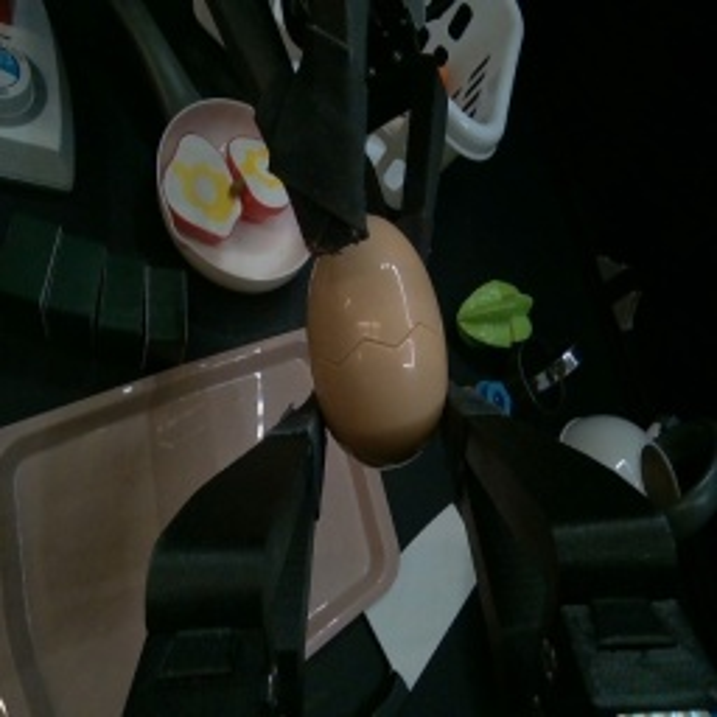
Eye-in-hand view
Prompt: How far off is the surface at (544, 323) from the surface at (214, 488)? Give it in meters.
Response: Roughly 0.449 m in a straight line.

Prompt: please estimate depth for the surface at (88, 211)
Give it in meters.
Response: Roughly 0.268 m.

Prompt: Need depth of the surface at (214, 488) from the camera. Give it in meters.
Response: About 0.090 m from the camera.

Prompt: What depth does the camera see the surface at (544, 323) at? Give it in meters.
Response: Close to 0.473 m.

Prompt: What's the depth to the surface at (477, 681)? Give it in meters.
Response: Depth: 0.301 m.

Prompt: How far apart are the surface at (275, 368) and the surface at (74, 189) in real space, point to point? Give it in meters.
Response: About 0.148 m.

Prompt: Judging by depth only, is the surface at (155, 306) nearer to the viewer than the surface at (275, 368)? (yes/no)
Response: Yes

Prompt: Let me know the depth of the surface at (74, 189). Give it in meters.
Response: The depth is 0.268 m.

